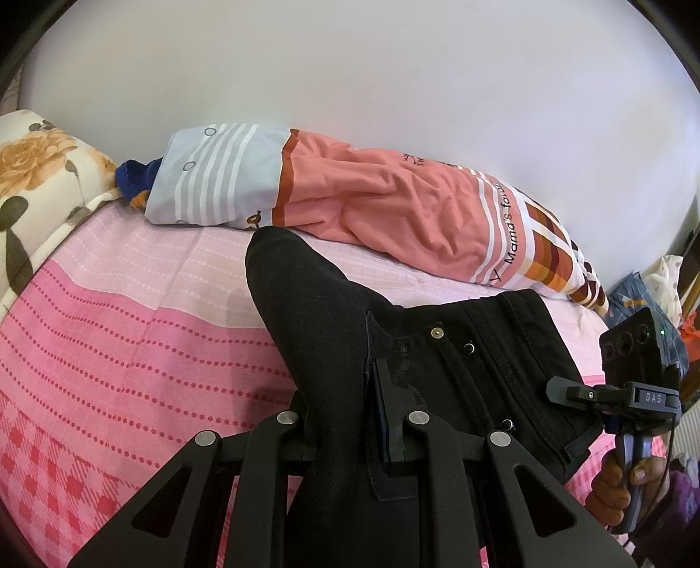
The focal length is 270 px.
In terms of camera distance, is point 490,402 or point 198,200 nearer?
point 490,402

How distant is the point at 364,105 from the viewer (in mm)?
333

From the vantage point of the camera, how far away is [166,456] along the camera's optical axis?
0.366 feet

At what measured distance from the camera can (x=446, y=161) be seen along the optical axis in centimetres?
40.2

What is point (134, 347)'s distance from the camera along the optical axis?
0.150 m

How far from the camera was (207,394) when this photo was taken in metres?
0.152

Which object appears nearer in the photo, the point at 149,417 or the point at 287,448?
the point at 287,448

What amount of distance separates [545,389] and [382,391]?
0.136 meters

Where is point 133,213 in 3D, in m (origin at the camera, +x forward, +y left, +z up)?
(0.237, 0.262, 0.101)

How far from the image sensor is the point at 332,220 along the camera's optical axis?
313mm

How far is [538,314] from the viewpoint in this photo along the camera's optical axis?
7.25 inches

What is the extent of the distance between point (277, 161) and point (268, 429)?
273 millimetres

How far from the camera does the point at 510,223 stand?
0.338m

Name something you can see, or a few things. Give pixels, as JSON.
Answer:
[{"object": "floral cushion", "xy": [35, 174]}, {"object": "pink bed sheet", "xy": [109, 349]}]

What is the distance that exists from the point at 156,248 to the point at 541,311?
0.363 meters

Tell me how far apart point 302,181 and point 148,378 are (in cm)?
23.0

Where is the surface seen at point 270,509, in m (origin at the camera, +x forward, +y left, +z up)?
(0.045, 0.018, -0.047)

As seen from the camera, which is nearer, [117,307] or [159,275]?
[117,307]
